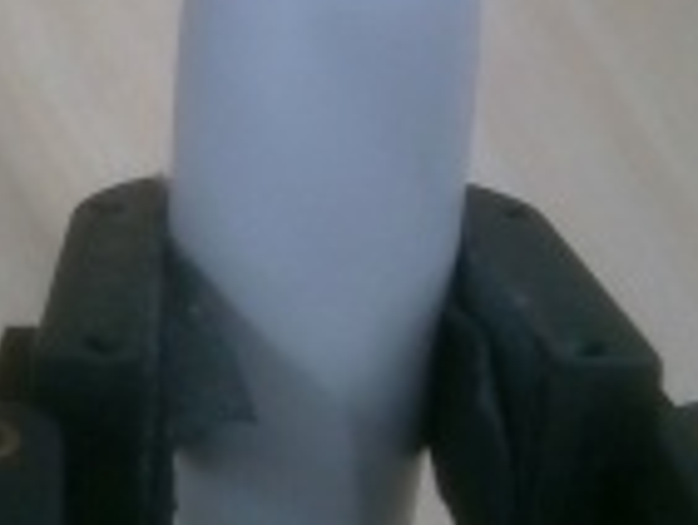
How far is the surface at x=304, y=349 away from the surface at x=517, y=433? Use cm.
=> About 1.8 centimetres, straight-line.
what depth is the surface at x=596, y=403 at
Use cm.
=> Approximately 7.7 centimetres.
Can you tell how far the surface at x=304, y=349 is from the camera? Use cm.
=> Estimated at 8.8 centimetres.
The surface at x=190, y=205 — depth? Use cm.
=> 8.6 centimetres, roughly.
